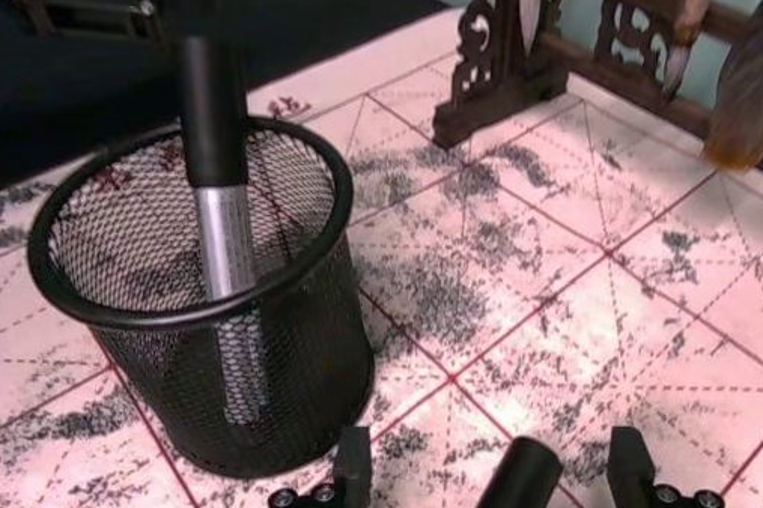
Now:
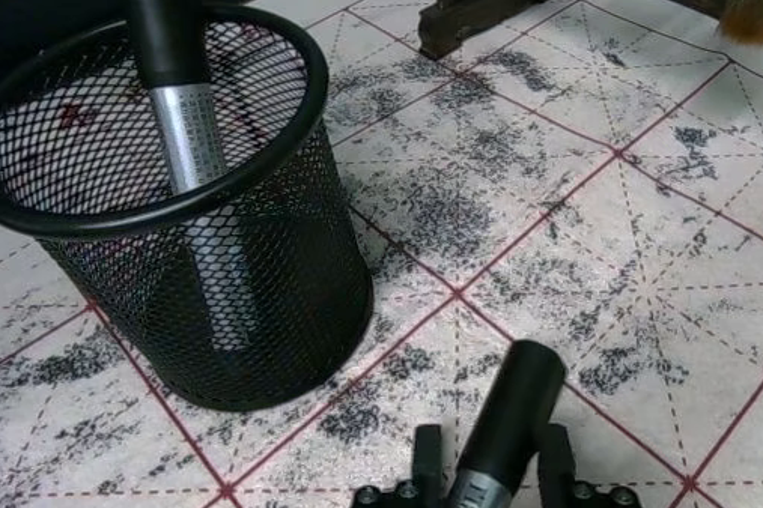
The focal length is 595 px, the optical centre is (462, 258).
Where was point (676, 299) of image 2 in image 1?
[653, 398]
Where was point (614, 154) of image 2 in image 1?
[605, 253]
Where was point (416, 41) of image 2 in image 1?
[429, 130]
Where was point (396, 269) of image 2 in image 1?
[397, 351]
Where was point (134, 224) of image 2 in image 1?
[178, 322]
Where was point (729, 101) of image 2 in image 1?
[713, 209]
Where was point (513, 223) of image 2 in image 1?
[508, 314]
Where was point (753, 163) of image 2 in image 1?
[731, 270]
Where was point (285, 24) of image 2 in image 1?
[317, 140]
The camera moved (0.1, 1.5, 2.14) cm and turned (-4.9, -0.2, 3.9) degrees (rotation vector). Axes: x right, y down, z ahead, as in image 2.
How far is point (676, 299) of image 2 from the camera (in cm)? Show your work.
Same point in image 1: (653, 398)
Lens distortion: small
Without the rotation = (653, 398) rotated by (4.9, 0.2, -3.9) degrees = (660, 332)
Shift in y = 332 - 299 = 33 px
Pixels from centre = 332 - 258 = 74 px
Depth = (focal length × move down - pixels from centre × move ahead) / shift = (595 × 1.5 - 74 × 2.14) / 33 = (892.5 - 158.36) / 33 = 734.14 / 33 = 22.2 cm
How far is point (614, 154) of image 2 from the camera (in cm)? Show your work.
Same point in image 1: (605, 253)
Lens distortion: small
Without the rotation = (605, 253) rotated by (4.9, 0.2, -3.9) degrees = (606, 192)
Shift in y = 192 - 154 = 38 px
Pixels from centre = 192 - 258 = -66 px
Depth = (focal length × move down - pixels from centre × move ahead) / shift = (595 × 1.5 - (-66) × 2.14) / 38 = (892.5 - (-141.24)) / 38 = 1033.74 / 38 = 27.2 cm
